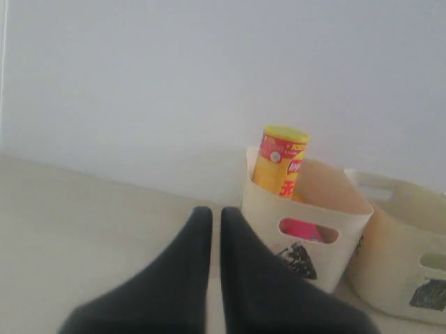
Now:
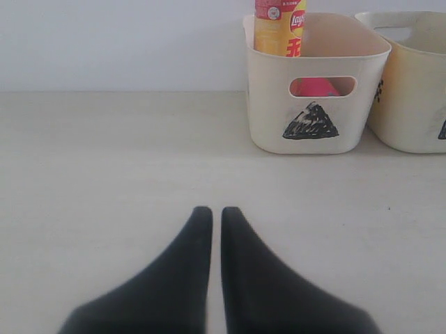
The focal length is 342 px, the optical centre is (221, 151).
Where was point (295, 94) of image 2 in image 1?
[282, 231]
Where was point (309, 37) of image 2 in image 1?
[301, 178]
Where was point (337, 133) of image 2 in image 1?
[316, 277]
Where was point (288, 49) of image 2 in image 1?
[283, 188]
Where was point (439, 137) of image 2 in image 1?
[410, 303]
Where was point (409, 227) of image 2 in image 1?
out of view
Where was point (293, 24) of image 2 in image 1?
[290, 168]
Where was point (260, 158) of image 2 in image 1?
hidden
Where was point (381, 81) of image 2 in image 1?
[361, 237]
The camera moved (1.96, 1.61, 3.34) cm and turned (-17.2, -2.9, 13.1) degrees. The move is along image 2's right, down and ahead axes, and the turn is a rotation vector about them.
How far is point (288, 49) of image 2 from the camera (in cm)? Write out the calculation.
Match in image 1: (283, 188)
Lens distortion: small
Corrected for the turn = (283, 188) rotated by (17.2, 2.9, -13.1) degrees = (297, 67)
Shift in y = 67 − 49 = 18 px
Pixels from centre = 67 − 151 = -84 px
Depth = (focal length × move down − pixels from centre × move ahead) / shift = (342 × 1.61 − (-84) × 3.34) / 18 = (550.62 − (-280.56)) / 18 = 831.18 / 18 = 46.2 cm
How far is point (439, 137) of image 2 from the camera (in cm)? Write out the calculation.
Match in image 1: (410, 303)
Lens distortion: small
Corrected for the turn = (410, 303) rotated by (17.2, 2.9, -13.1) degrees = (437, 149)
Shift in y = 149 − 137 = 12 px
Pixels from centre = 149 − 151 = -2 px
Depth = (focal length × move down − pixels from centre × move ahead) / shift = (342 × 1.61 − (-2) × 3.34) / 12 = (550.62 − (-6.68)) / 12 = 557.3 / 12 = 46.4 cm
